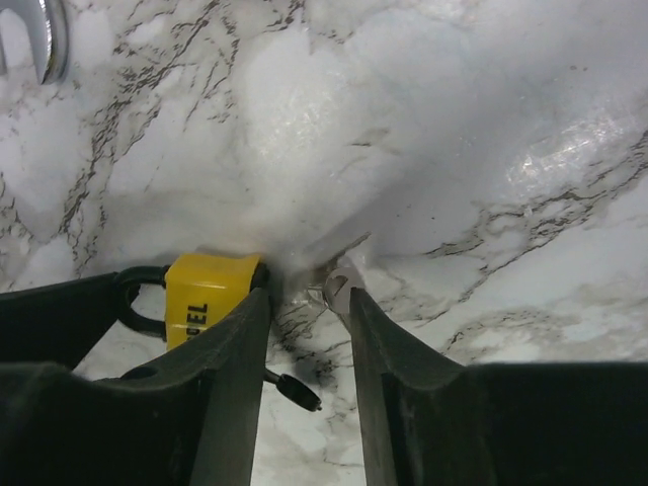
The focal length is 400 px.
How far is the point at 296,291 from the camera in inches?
6.99

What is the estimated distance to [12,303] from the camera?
0.153 metres

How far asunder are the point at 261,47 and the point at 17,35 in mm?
107

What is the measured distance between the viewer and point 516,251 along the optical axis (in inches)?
5.71

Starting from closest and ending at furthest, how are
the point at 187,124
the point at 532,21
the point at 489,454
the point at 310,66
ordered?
the point at 489,454, the point at 532,21, the point at 310,66, the point at 187,124

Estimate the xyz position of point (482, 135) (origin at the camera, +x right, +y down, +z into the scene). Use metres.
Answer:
(0.052, -0.037, 0.132)

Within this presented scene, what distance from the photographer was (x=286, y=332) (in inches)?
7.46

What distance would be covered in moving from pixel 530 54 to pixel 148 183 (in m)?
0.154

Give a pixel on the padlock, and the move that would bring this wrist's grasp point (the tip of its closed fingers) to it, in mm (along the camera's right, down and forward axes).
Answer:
(203, 292), offset (-41, -2, 4)

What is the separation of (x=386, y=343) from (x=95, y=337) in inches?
5.74

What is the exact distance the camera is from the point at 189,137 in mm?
160

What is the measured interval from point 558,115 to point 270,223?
4.33 inches

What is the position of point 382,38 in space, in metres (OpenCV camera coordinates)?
(0.018, -0.067, 0.128)

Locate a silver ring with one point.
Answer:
(337, 282)

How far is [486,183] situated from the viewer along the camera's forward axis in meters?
0.138

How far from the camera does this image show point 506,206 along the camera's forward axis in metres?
0.139

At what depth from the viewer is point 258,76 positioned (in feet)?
0.469

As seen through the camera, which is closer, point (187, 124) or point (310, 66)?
point (310, 66)

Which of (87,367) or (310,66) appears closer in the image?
(310,66)
